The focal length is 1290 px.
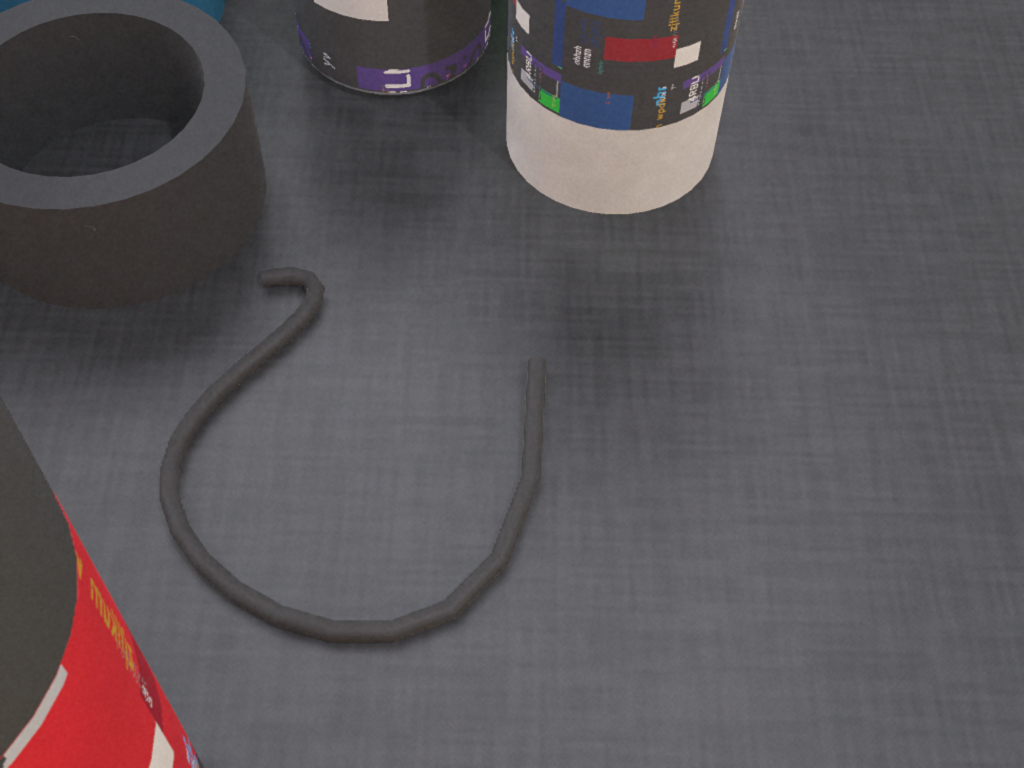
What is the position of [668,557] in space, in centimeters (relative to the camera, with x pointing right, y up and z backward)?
(4.5, -5.0, -37.4)

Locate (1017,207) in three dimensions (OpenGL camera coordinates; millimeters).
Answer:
(179, 62, -456)

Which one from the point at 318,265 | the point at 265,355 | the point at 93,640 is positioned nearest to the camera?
the point at 93,640

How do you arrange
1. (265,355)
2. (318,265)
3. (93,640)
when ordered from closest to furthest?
(93,640), (265,355), (318,265)

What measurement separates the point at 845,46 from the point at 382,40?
18.2cm

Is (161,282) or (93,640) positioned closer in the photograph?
(93,640)

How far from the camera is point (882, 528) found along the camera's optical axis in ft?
1.25

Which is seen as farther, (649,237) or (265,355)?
(649,237)

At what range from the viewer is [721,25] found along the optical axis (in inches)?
15.64

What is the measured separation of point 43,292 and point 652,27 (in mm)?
212

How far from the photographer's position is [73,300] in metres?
0.42

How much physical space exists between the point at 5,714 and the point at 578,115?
28.5cm

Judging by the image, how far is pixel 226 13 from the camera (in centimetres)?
50.8

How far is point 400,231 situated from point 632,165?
82 millimetres

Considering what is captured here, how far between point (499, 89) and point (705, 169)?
0.280ft

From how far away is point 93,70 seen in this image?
1.487 ft

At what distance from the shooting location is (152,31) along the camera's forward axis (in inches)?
17.20

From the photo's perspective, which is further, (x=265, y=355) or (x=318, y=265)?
(x=318, y=265)

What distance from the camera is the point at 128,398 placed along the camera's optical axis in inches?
15.87

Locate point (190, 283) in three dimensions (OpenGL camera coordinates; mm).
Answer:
(-107, 33, -428)

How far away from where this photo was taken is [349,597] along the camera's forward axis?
36.6 cm

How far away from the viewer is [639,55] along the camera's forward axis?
15.44 inches

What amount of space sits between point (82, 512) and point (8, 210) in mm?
93
